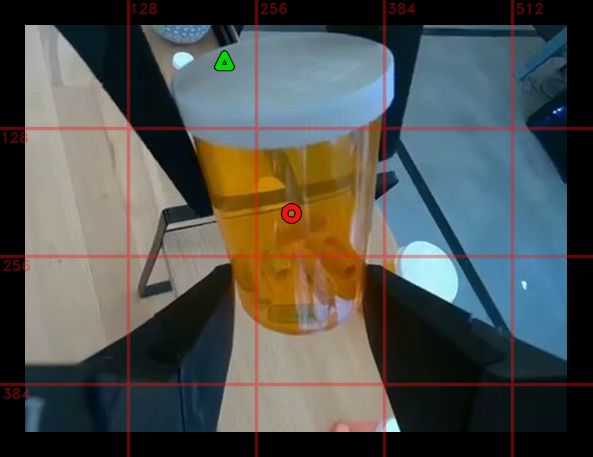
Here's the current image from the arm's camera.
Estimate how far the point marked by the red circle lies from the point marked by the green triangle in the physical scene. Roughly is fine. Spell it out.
Four centimetres.
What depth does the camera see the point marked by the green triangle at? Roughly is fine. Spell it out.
Nine centimetres.
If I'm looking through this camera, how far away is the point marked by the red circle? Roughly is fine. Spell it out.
Eight centimetres.
